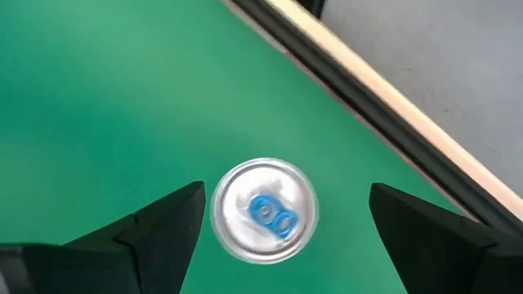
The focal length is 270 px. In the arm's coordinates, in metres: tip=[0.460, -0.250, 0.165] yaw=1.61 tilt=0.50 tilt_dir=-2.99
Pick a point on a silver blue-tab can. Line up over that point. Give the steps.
Silver blue-tab can: pixel (264, 213)
Where the gripper would land: (286, 192)
Error right in the picture: about -0.011 m
Error up in the picture: about -0.010 m
Picture right, in the arm's axes = (cos(yaw), sin(yaw)) = (cos(1.61), sin(1.61)) = (-0.039, 0.999)
Picture up, in the arm's axes = (-sin(yaw), cos(yaw)) = (-0.999, -0.039)
Move = error right * picture right + error up * picture up = -0.011 * (-0.039, 0.999) + (-0.010) * (-0.999, -0.039) = (0.010, -0.011) m
Goal = tip + move = (0.460, -0.250) + (0.010, -0.011) = (0.470, -0.261) m
Distance to move = sqrt(0.010^2 + (-0.011)^2) = 0.015 m
Lined up already (within 0.02 m)? 0.015 < 0.02, so yes
